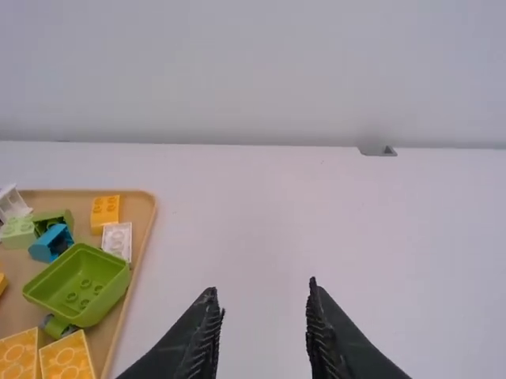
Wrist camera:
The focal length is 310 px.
fingertip distance (the blue block seen at (x=57, y=240))	33.0 centimeters
the pale green block seen at (x=18, y=232) distance (gripper tips)	36.6 centimeters
